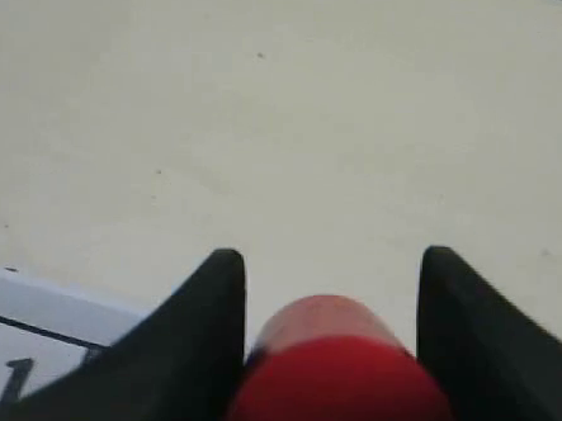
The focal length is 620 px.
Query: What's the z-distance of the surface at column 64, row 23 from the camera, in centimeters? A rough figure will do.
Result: 34cm
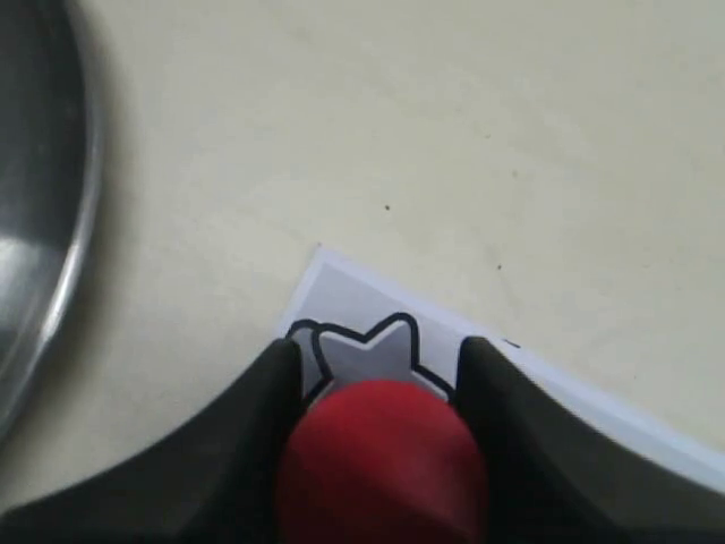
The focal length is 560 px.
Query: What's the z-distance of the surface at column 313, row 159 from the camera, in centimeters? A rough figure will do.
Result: 16cm
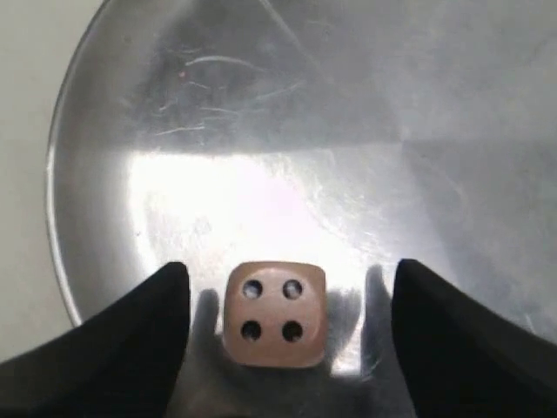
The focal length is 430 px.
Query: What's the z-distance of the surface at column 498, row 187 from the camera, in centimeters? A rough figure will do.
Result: 16cm
